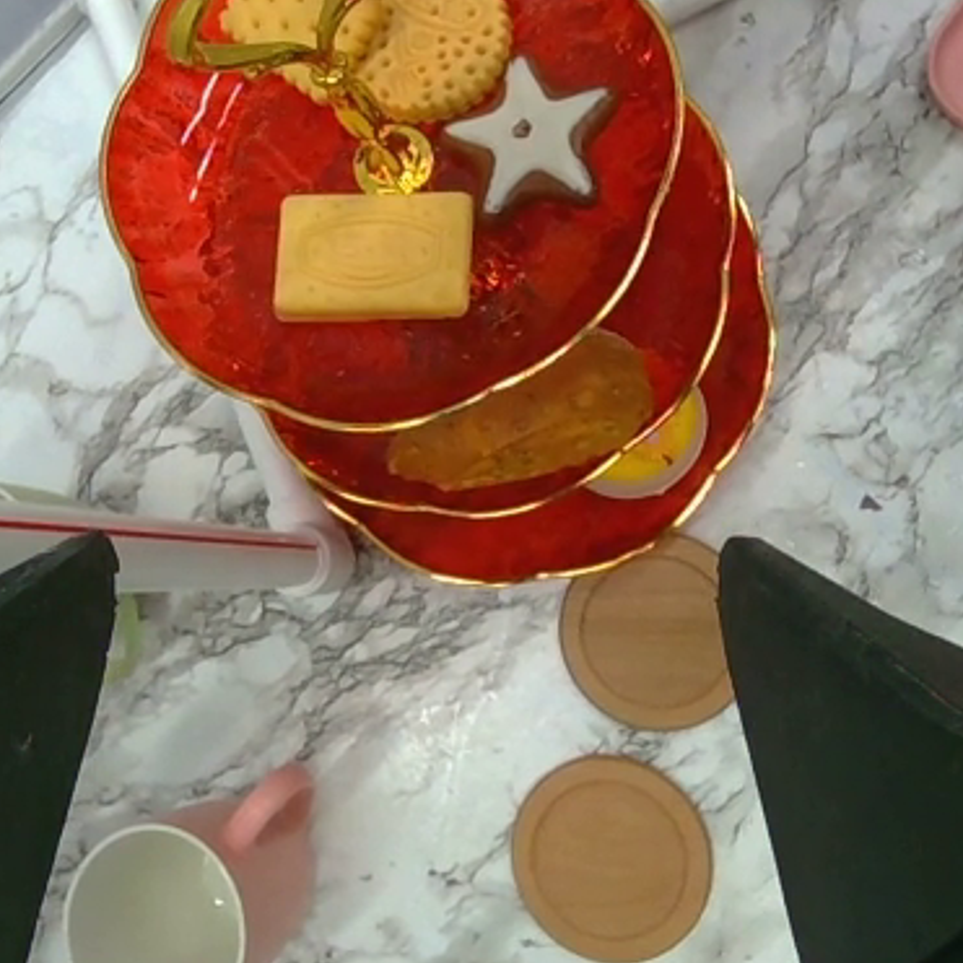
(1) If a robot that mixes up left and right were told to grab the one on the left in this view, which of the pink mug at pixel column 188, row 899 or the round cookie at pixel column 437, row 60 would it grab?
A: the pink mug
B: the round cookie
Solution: B
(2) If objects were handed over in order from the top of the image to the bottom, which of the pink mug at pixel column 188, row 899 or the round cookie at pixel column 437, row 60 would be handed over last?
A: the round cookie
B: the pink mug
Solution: B
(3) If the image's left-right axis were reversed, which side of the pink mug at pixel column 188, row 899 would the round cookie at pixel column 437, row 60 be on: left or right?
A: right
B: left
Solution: B
